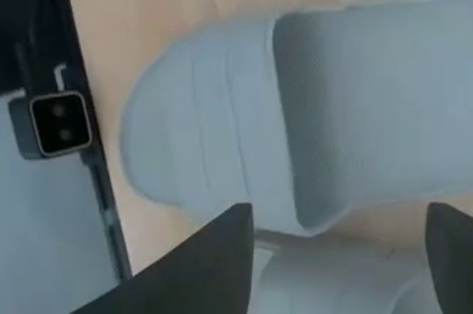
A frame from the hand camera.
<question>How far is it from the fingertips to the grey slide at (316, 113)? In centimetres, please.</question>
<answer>11.7cm from the fingertips.</answer>
